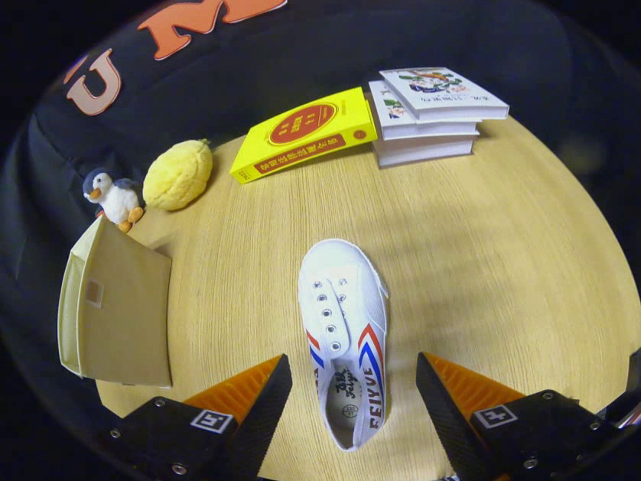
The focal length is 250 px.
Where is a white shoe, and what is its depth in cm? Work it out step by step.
Location: (346, 333)
Edges: (307, 345), (385, 345)
Size in the image = 385 - 307 = 78 px
True size ≈ 6.8 cm
Distance = focal length · true size / size in the image = 250 · 6.8 / 78 = 21.8 cm
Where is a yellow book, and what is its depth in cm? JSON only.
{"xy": [304, 134], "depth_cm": 35.7}
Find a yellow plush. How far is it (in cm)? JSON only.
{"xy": [179, 173], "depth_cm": 36.6}
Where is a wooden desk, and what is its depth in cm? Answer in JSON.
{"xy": [480, 264], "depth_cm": 25.3}
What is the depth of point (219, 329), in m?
0.296
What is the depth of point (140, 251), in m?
0.302
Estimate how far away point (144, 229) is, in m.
0.464
